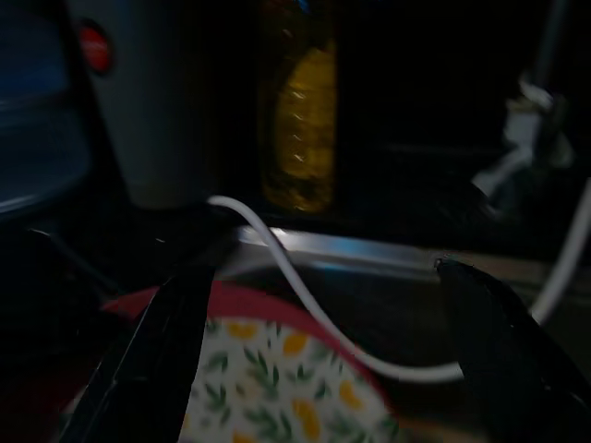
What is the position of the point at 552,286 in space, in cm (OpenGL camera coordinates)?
(21.4, -5.9, -30.7)

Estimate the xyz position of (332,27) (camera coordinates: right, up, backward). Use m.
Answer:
(0.036, 0.169, -0.339)

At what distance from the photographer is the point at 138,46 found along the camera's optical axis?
333 millimetres

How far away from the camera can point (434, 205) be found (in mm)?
397

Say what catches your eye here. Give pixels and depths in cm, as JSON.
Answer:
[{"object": "yellow bottle", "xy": [297, 111], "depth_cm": 38.3}]

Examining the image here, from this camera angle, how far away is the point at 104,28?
0.329 metres

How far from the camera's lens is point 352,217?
39.0cm

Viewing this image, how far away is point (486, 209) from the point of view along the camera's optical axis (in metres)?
0.375

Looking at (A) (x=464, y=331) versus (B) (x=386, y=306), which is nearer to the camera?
(A) (x=464, y=331)

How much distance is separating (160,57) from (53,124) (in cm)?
18.8

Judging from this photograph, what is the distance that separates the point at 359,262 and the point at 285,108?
0.173 metres

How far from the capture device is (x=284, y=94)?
0.383 meters

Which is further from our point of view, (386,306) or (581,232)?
(386,306)

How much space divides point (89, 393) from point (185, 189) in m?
0.351

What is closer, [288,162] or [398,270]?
[398,270]

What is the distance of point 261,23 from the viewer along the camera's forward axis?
35.3 centimetres

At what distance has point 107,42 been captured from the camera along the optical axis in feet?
1.095

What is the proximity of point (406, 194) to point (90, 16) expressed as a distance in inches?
13.74
